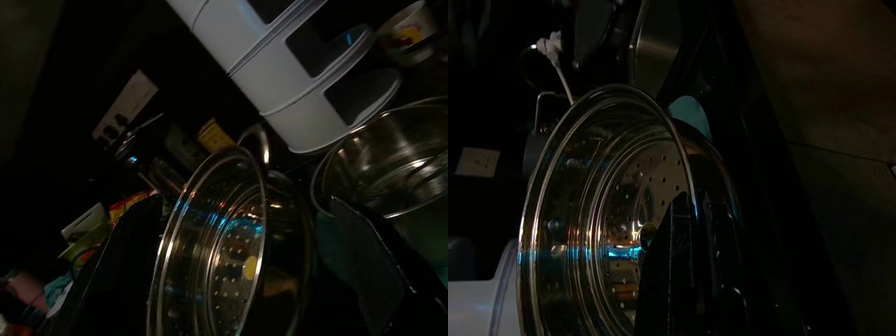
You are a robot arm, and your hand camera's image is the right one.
The spot at 520,244 — depth?
7.8 inches.

Report the depth value at the spot at 611,130.
7.7 inches.

Distance of the shiny perforated stainless-steel steamer basket at 610,231 from the lens?
8.2 inches.

Now find how far the shiny perforated stainless-steel steamer basket at 610,231 is from the spot at 573,296.
2.0 inches.

